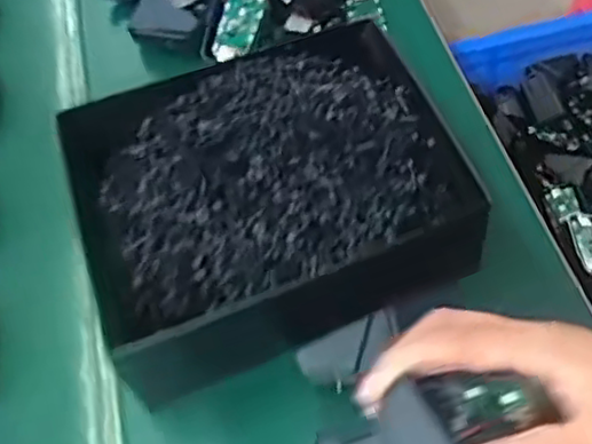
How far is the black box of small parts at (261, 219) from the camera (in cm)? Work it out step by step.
Edges: (104, 340), (478, 178)
Real size ≈ 26.3 cm
Size in pixels = √((478 − 104)² + (340 − 178)²) = 408 px
Focal length ≈ 750 px
Distance = focal length × real size / size in pixels = 750 × 26.3 / 408 = 48.3 cm
